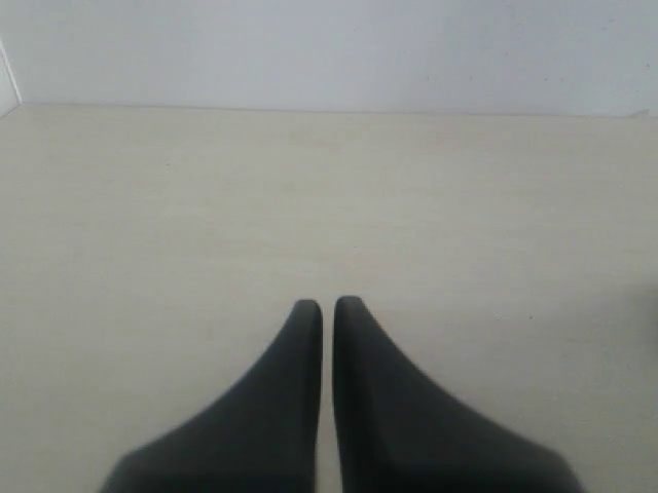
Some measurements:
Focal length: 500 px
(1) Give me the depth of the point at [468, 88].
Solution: It's about 0.626 m away.
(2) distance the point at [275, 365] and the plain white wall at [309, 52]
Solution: ~0.576 m
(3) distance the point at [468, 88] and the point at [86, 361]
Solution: roughly 0.510 m
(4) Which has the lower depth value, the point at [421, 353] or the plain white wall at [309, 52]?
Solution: The point at [421, 353] is closer to the camera.
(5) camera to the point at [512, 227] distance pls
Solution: Roughly 0.453 m.
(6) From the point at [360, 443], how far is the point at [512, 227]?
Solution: 0.419 m or so.
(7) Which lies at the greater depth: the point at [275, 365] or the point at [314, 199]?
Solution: I think the point at [314, 199].
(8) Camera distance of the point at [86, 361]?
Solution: About 0.334 m from the camera.
